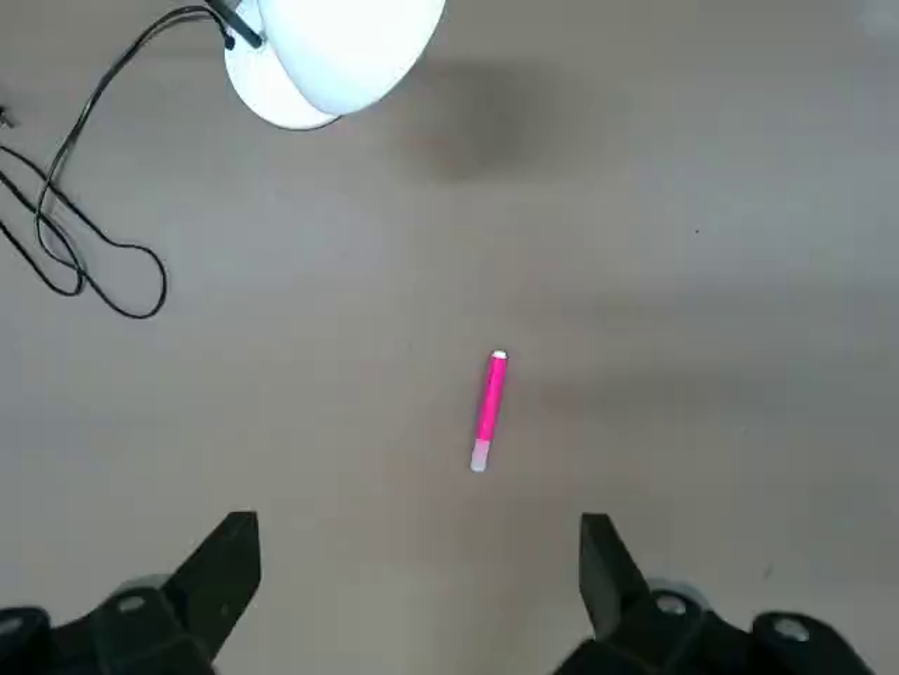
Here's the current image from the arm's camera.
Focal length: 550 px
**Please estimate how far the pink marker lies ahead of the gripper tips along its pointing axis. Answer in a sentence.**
To be level with the pink marker, the gripper must still advance 16.5 in.

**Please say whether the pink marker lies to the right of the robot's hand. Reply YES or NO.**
YES

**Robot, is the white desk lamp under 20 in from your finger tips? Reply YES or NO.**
YES

